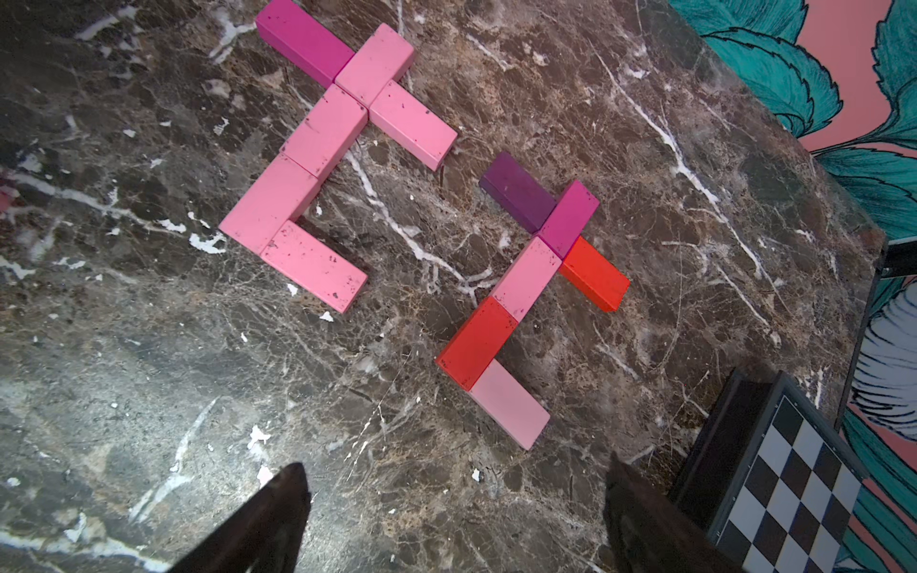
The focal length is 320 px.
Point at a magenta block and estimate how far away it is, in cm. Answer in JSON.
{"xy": [291, 30], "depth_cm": 22.2}
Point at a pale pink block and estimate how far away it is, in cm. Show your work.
Location: (498, 392)
Edge pixels: (481, 376), (540, 433)
Span in the image = sqrt((540 - 481)^2 + (433 - 376)^2) = 82 px
Physical span ≈ 6.0 cm
Distance = focal length * physical span / span in the image = 320 * 6.0 / 82 = 23.4 cm
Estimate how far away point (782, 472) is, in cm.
26.4
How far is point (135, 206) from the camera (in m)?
0.199
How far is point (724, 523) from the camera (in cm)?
24.3
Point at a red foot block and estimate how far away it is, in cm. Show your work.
Location: (466, 356)
Edge pixels: (451, 376), (504, 309)
Span in the image = sqrt((504 - 451)^2 + (376 - 309)^2) = 85 px
Physical span ≈ 6.0 cm
Distance = focal length * physical span / span in the image = 320 * 6.0 / 85 = 22.6 cm
